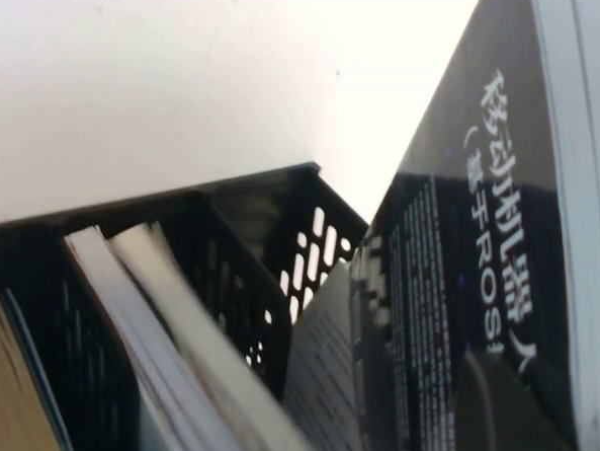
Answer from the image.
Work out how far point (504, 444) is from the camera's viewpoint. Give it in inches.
Maybe 3.1 in.
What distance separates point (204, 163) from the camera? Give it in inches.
Looks like 13.9 in.
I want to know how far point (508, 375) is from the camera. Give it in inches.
I'd say 3.8 in.
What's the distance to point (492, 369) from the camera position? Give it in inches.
Close to 3.9 in.
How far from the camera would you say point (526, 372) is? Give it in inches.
Looks like 4.0 in.
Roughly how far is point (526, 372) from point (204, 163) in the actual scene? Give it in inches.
Roughly 10.8 in.
